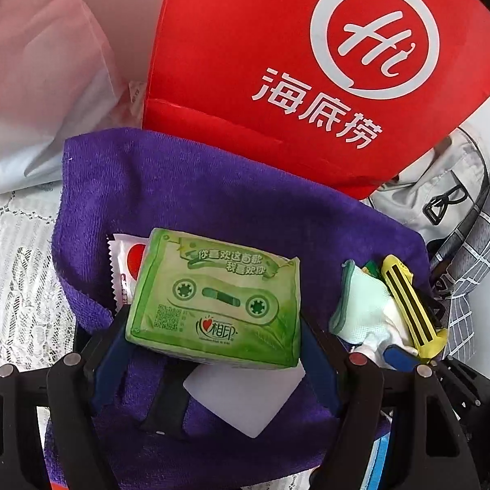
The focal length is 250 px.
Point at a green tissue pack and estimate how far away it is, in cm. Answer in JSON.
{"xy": [219, 303], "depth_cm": 9.8}
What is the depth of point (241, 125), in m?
0.159
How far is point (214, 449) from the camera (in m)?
0.115
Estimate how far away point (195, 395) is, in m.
0.111
